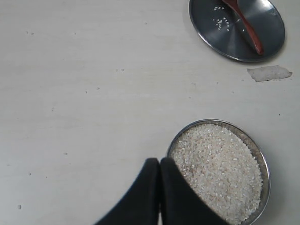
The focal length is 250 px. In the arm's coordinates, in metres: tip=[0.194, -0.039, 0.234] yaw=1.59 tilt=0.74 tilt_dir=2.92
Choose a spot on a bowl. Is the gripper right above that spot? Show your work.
Bowl: at (219, 171)
Going straight down, the gripper lands at: (118, 194)
Error right in the picture ≈ 0.129 m
Error up in the picture ≈ 0.030 m
Picture right, in the arm's axes = (cos(yaw), sin(yaw)) = (cos(1.59), sin(1.59)) = (-0.019, 1.000)
Picture up, in the arm's axes = (-sin(yaw), cos(yaw)) = (-1.000, -0.019)
Move = error right × picture right + error up × picture up = 0.129 × (-0.019, 1.000) + 0.030 × (-1.000, -0.019) = (-0.032, 0.128) m
Goal = tip + move = (0.194, -0.039) + (-0.032, 0.128) = (0.162, 0.089) m
Length of the move = √((-0.032)² + 0.128²) = 0.132 m
Lined up (within 0.02 m)? 0.132 ≥ 0.02, so no
